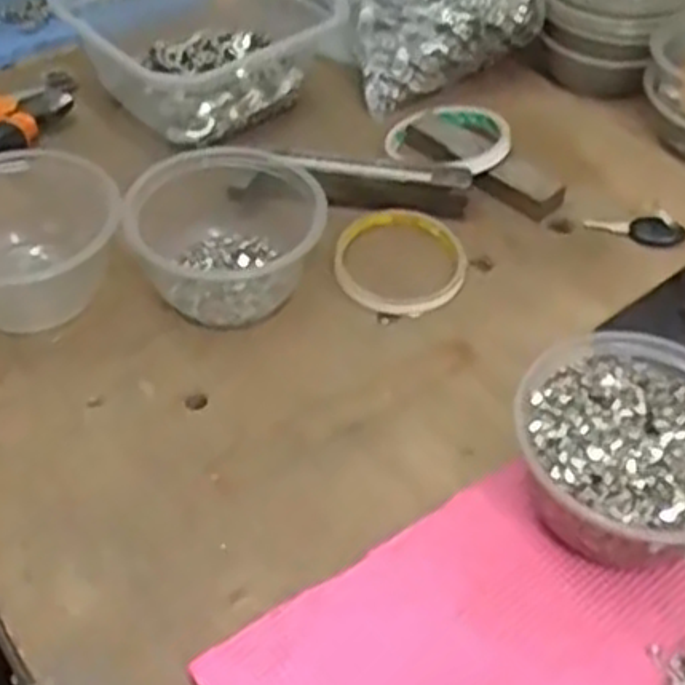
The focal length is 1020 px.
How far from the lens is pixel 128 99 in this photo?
0.733m

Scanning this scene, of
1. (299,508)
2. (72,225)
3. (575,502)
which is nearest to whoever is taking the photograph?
(575,502)

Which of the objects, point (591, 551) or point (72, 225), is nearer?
point (591, 551)

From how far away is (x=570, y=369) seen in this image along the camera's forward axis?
0.503 m

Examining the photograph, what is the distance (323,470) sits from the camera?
0.538 m

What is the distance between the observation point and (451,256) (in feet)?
2.133

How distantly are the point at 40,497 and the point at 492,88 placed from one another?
18.67 inches

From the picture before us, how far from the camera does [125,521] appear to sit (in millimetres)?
510

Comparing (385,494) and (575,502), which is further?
(385,494)

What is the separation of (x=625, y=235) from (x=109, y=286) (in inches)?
13.09

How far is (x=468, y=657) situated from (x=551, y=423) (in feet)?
0.362

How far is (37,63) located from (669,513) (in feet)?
1.899

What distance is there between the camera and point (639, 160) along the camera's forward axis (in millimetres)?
731

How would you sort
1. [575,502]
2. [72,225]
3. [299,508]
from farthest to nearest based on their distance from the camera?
[72,225] > [299,508] > [575,502]

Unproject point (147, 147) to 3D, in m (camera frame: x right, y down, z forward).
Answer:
(-0.142, -0.142, 0.731)

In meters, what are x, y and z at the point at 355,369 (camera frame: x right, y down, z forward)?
(0.007, 0.015, 0.582)

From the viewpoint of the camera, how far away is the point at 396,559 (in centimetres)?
49.1

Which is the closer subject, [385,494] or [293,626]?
[293,626]

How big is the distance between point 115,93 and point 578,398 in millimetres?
419

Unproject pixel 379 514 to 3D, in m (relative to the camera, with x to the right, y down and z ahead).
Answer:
(0.018, 0.086, 0.519)

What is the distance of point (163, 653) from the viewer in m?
0.466

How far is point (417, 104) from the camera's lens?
0.766m

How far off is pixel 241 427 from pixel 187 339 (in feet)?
0.230
